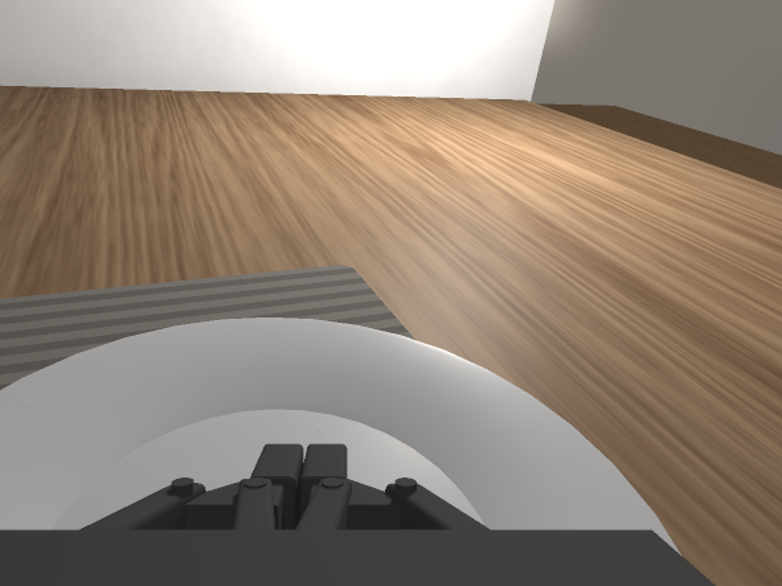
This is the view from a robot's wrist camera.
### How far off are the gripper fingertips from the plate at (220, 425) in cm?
7.3 cm

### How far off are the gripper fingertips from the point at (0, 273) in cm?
24.5 cm

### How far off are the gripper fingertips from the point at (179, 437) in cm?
7.5 cm

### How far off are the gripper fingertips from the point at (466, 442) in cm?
8.1 cm

